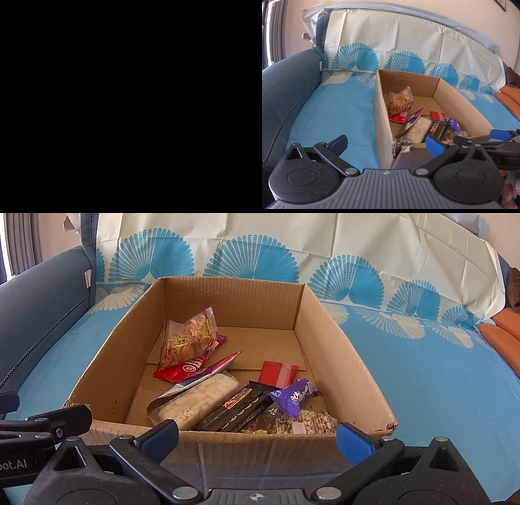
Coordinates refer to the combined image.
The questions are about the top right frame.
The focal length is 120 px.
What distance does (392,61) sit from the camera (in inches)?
25.45

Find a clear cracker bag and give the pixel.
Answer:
[400,100]

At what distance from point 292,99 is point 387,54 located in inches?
20.82

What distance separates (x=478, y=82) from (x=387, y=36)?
2.726 feet

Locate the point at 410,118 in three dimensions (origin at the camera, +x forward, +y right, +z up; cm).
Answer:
(34.2, 6.6, -3.1)

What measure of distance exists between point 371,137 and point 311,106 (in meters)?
0.259

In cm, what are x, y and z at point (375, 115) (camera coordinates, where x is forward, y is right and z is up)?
(34.3, -3.5, -2.1)

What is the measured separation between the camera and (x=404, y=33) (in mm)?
597

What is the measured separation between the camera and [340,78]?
581 mm

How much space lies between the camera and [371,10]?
515 mm

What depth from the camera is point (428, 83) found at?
18.97 inches

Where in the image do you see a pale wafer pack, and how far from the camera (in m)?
(419, 131), 0.297 m

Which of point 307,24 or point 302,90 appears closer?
point 302,90

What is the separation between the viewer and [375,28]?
0.559 m

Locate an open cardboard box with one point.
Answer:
(381, 115)

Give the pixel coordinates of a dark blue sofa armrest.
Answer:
(284, 90)

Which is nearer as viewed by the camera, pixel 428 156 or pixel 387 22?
pixel 428 156

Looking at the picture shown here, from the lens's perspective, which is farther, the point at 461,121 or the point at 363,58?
the point at 363,58

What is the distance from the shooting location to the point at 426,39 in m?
0.627

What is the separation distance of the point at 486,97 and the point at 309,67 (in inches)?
49.62

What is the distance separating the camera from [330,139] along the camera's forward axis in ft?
0.942

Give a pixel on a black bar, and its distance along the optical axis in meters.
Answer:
(438,130), 0.301 meters
